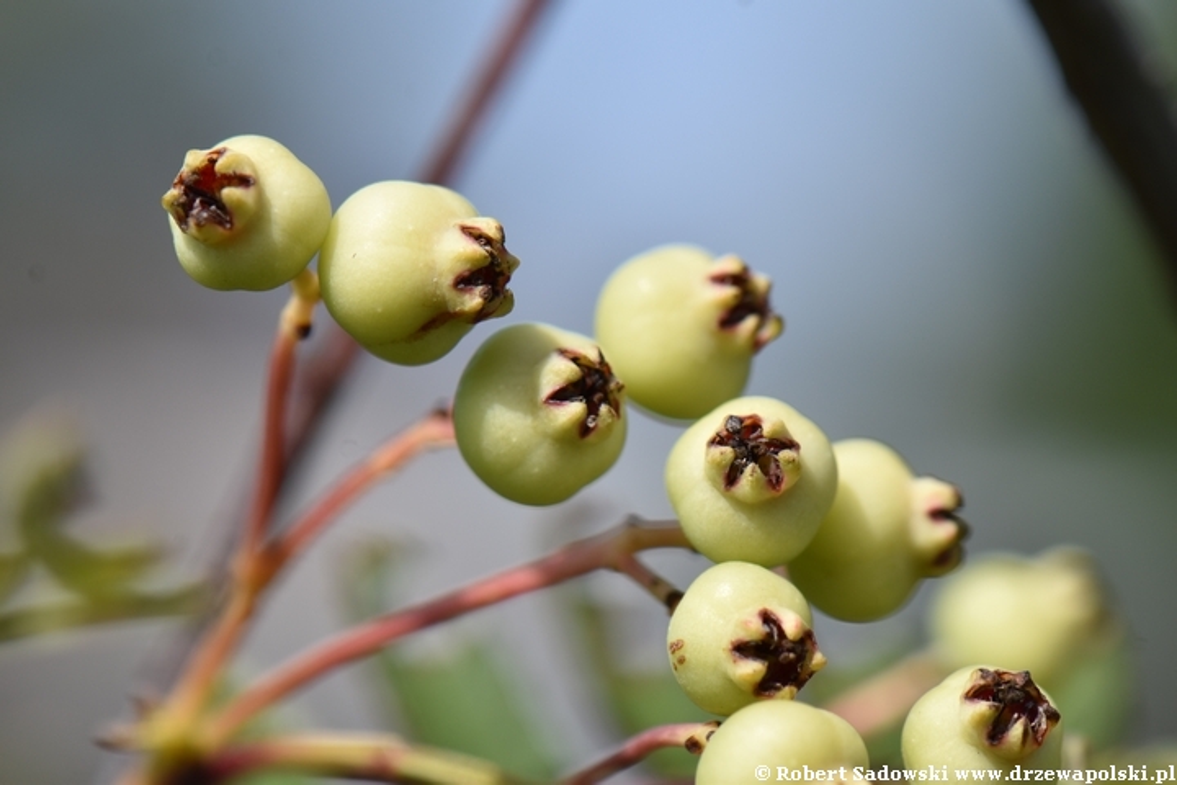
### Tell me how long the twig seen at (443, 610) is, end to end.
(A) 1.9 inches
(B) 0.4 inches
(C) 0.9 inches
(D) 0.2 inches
C

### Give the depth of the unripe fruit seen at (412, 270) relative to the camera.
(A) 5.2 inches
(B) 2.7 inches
B

